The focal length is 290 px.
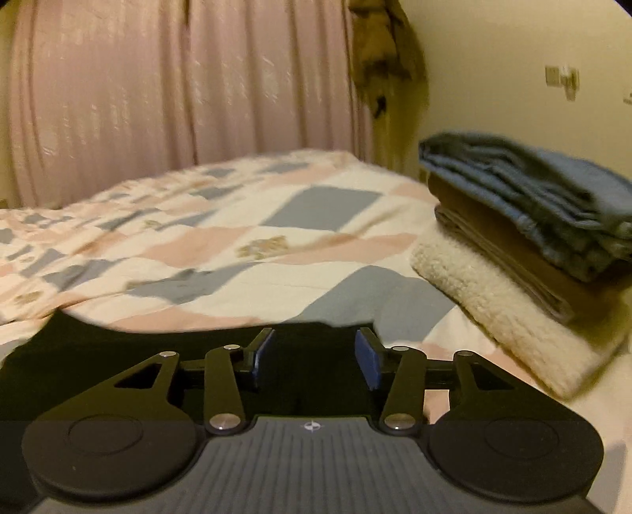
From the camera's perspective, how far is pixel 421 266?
0.357 m

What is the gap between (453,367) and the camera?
82 millimetres

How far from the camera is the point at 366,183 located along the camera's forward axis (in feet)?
1.864

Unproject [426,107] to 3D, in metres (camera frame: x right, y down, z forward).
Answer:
(0.740, -1.061, 1.635)

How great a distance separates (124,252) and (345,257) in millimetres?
421

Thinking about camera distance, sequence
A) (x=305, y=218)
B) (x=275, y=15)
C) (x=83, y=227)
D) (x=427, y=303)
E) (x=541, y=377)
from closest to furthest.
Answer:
(x=541, y=377), (x=427, y=303), (x=305, y=218), (x=83, y=227), (x=275, y=15)

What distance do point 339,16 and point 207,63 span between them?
892 mm

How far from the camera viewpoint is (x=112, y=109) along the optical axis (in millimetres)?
1344

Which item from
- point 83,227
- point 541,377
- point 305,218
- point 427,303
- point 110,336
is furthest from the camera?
point 83,227

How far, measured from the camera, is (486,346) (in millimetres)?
239

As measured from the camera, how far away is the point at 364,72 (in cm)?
150.2

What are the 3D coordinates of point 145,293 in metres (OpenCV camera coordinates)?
(-0.228, 0.034, 0.355)

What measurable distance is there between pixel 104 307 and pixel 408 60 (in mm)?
1900

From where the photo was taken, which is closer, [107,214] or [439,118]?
[107,214]

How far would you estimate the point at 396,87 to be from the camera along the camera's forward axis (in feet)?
5.403

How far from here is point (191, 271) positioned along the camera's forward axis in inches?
16.98

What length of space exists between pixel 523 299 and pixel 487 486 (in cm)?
23.5

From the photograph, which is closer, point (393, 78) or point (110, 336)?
point (110, 336)

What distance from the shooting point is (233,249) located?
465mm

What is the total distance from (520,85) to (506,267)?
4.346 ft

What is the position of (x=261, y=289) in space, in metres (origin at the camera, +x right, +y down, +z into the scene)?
(-0.062, 0.024, 0.346)

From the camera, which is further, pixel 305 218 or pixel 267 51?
pixel 267 51

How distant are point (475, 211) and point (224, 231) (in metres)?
0.412
